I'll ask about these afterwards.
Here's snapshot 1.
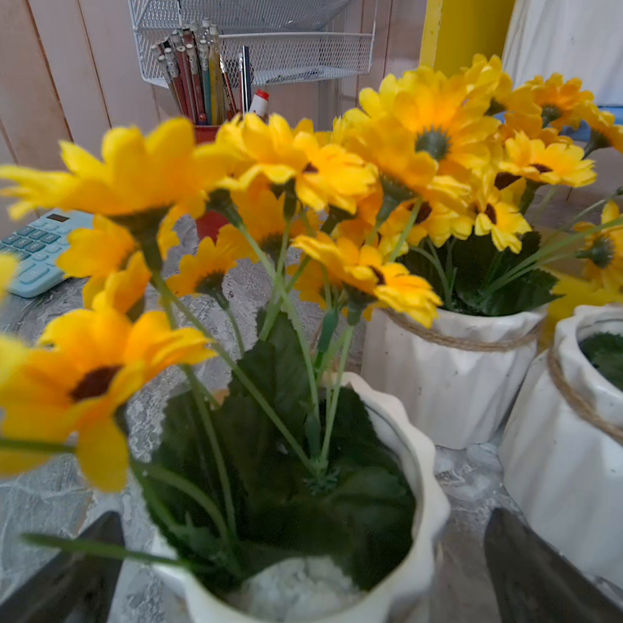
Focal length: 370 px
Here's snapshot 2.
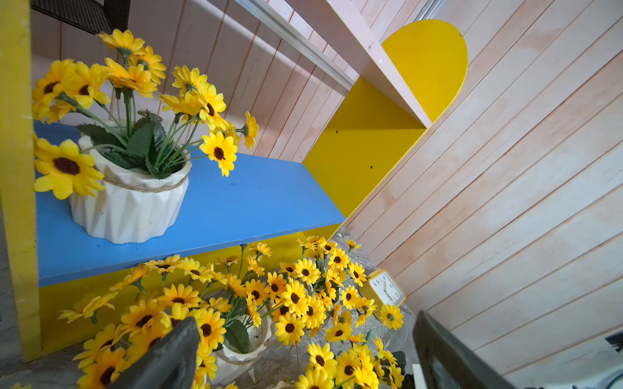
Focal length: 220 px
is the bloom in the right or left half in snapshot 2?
left
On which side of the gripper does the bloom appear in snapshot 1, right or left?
right
